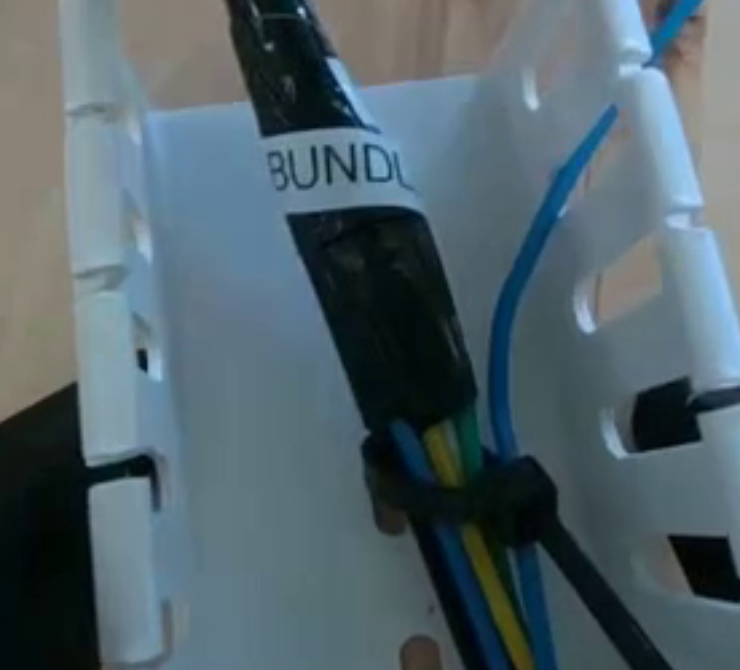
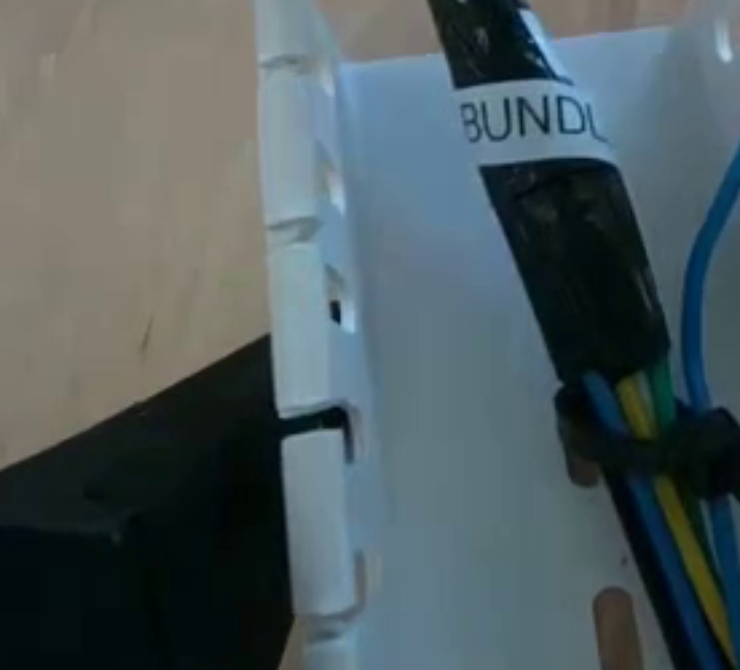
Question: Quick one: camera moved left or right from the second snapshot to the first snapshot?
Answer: right

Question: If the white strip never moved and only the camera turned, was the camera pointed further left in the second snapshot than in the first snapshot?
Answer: yes

